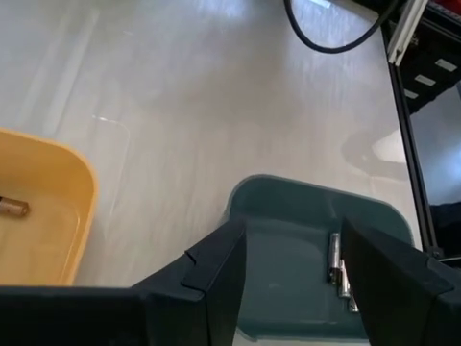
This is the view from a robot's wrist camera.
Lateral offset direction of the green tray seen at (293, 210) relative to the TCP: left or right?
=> right
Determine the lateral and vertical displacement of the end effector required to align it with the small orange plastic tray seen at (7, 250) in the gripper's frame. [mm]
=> 162 left / 51 down
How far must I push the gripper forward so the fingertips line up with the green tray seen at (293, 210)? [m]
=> 0.133
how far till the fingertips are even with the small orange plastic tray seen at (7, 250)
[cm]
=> 6.3
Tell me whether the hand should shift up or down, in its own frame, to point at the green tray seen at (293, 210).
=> down
